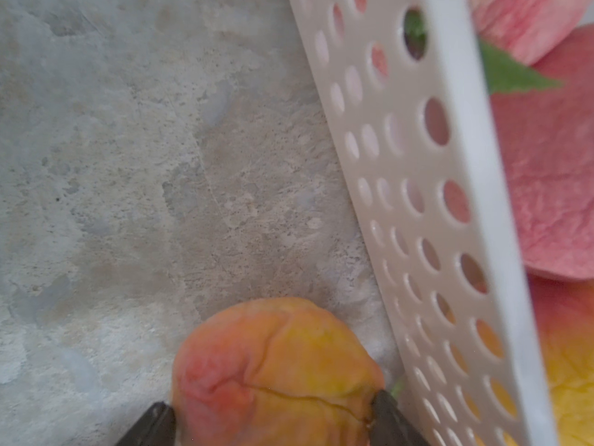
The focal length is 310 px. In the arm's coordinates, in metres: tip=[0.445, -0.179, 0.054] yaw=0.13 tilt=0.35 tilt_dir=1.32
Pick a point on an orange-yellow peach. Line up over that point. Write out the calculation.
Orange-yellow peach: at (275, 353)
Where the gripper would land: (277, 408)
Gap right in the image ≈ -0.001 m
Gap up in the image ≈ 0.018 m
Image right, in the arm's axes = (cos(yaw), sin(yaw)) = (cos(0.13), sin(0.13)) = (0.992, 0.130)
Image up, in the arm's axes = (-sin(yaw), cos(yaw)) = (-0.130, 0.992)
Move = gap right * image right + gap up * image up = -0.001 * (0.992, 0.130) + 0.018 * (-0.130, 0.992) = (-0.003, 0.018) m
Target = tip + move = (0.445, -0.179) + (-0.003, 0.018) = (0.442, -0.161) m
Distance to move = sqrt((-0.003)^2 + 0.018^2) = 0.018 m
Already lined up (within 0.02 m)? 0.018 < 0.02, so yes
